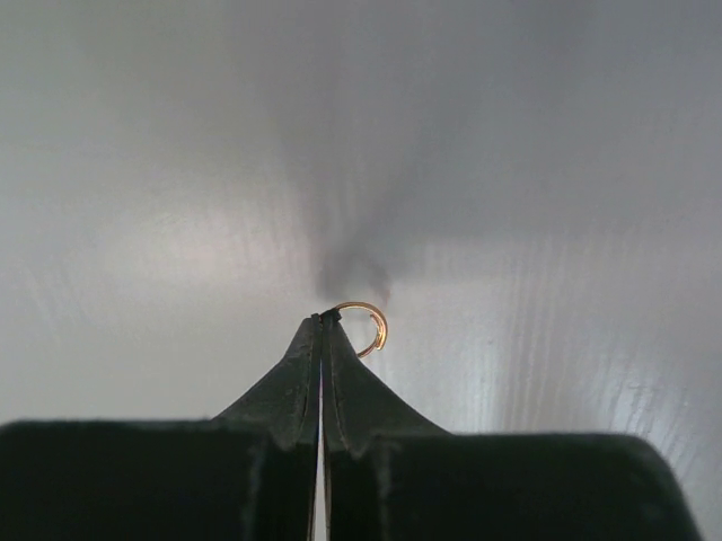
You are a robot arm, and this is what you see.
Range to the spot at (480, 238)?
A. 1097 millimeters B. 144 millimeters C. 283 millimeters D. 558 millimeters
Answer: B.
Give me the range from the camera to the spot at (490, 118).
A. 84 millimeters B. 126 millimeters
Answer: B.
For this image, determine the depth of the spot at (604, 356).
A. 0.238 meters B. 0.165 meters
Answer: B.
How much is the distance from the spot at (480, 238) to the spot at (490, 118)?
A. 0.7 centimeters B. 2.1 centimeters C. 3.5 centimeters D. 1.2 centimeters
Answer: C.
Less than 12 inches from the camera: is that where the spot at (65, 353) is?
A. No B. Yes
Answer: B.
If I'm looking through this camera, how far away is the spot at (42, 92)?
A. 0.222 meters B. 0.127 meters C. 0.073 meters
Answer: B.
